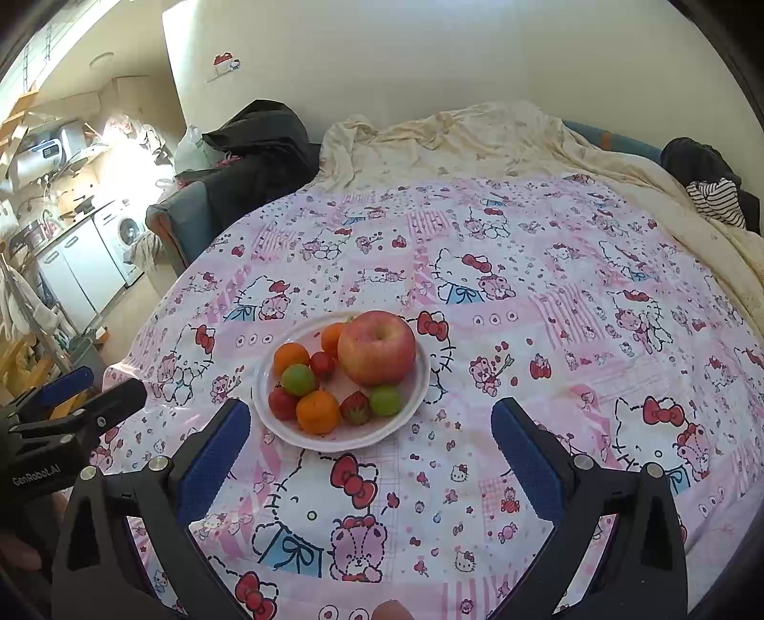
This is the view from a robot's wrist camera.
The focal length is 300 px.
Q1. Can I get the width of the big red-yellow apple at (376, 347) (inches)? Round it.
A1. 3 in

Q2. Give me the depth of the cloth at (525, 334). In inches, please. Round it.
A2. 12 in

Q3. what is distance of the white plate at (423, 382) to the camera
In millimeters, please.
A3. 295 mm

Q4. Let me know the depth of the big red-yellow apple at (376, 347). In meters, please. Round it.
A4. 0.28 m

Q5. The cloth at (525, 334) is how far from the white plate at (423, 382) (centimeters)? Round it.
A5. 14 cm

